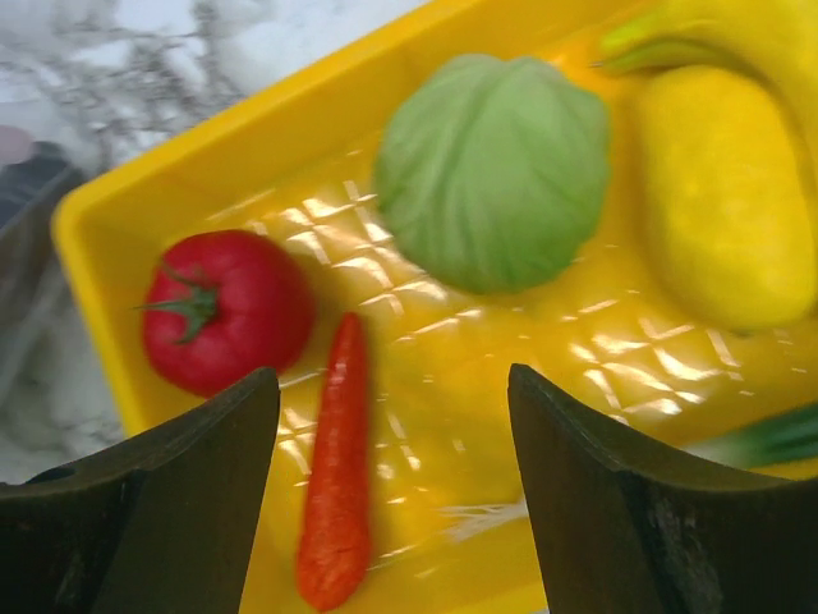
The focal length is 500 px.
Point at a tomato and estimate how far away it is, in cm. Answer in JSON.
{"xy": [224, 311], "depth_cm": 21.6}
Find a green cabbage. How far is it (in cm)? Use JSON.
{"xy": [492, 166], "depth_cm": 17.9}
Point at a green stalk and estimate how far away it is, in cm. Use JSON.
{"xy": [767, 438], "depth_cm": 19.6}
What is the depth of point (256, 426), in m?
0.123
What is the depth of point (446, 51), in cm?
22.4
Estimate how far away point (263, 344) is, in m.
0.221
